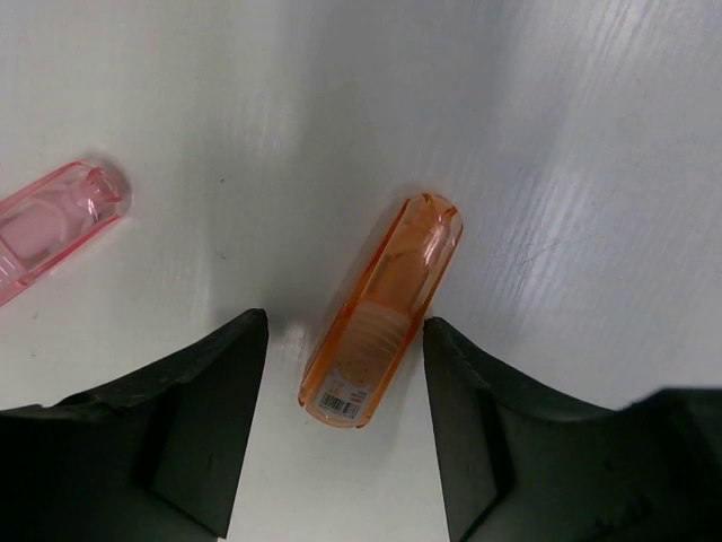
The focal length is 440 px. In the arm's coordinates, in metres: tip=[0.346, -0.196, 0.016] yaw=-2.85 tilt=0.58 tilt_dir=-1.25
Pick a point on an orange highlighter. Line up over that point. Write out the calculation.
Orange highlighter: pixel (357, 360)
Going straight down, the gripper lands at: (342, 324)
Error right in the picture ≈ 0.006 m
Error up in the picture ≈ -0.009 m
Picture right, in the arm's axes = (cos(yaw), sin(yaw)) = (cos(-2.85), sin(-2.85)) = (-0.958, -0.287)
Picture up, in the arm's axes = (-sin(yaw), cos(yaw)) = (0.287, -0.958)
Move = error right × picture right + error up × picture up = 0.006 × (-0.958, -0.287) + (-0.009) × (0.287, -0.958) = (-0.008, 0.007) m
Target = tip + move = (0.346, -0.196) + (-0.008, 0.007) = (0.338, -0.189) m
Length of the move = √((-0.008)² + 0.007²) = 0.011 m
Lined up to begin with (within 0.02 m)? 0.011 < 0.02, so yes
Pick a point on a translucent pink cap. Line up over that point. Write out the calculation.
Translucent pink cap: pixel (56, 213)
Going straight down, the gripper lands at: (342, 324)
Error right in the picture ≈ -0.086 m
Error up in the picture ≈ 0.038 m
Picture right, in the arm's axes = (cos(yaw), sin(yaw)) = (cos(-2.85), sin(-2.85)) = (-0.958, -0.287)
Picture up, in the arm's axes = (-sin(yaw), cos(yaw)) = (0.287, -0.958)
Move = error right × picture right + error up × picture up = -0.086 × (-0.958, -0.287) + 0.038 × (0.287, -0.958) = (0.093, -0.012) m
Target = tip + move = (0.346, -0.196) + (0.093, -0.012) = (0.439, -0.208) m
Length of the move = √(0.093² + (-0.012)²) = 0.094 m
Lined up to begin with (within 0.02 m)? 0.094 ≥ 0.02, so no
